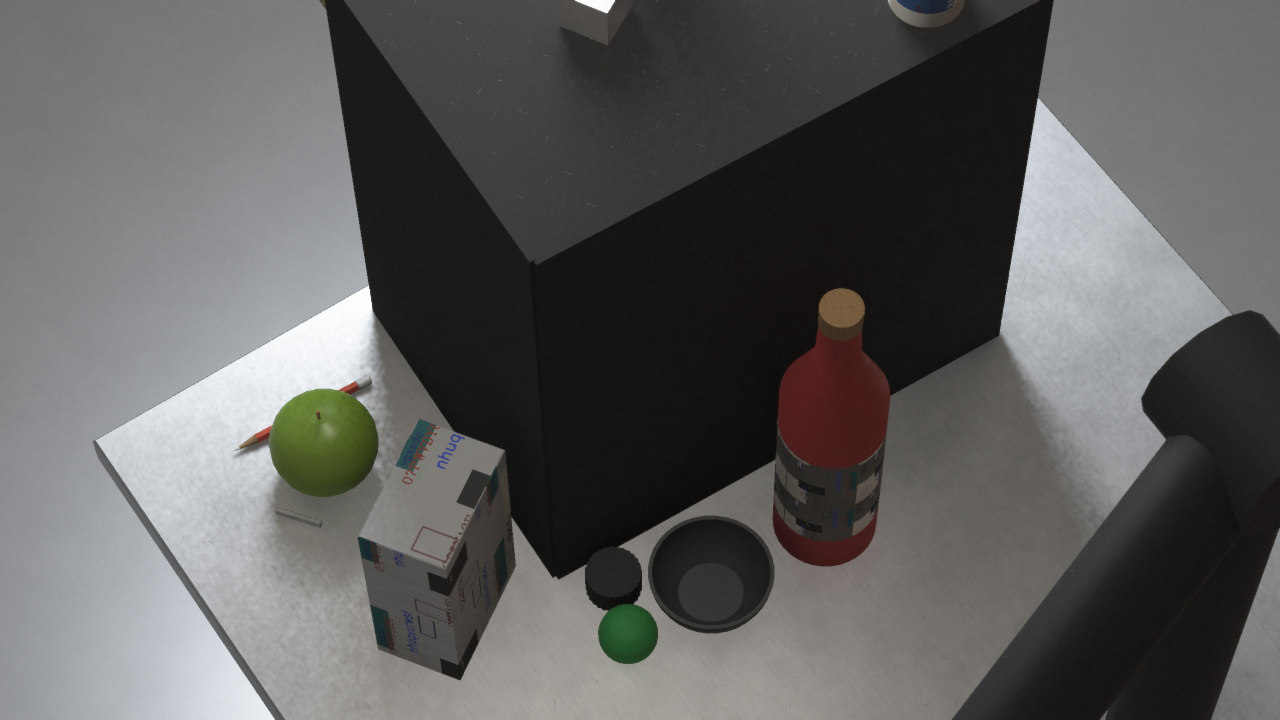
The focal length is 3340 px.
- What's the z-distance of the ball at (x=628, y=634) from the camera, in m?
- 2.35 m
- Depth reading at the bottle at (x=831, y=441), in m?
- 2.26 m
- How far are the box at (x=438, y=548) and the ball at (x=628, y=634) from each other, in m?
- 0.19 m
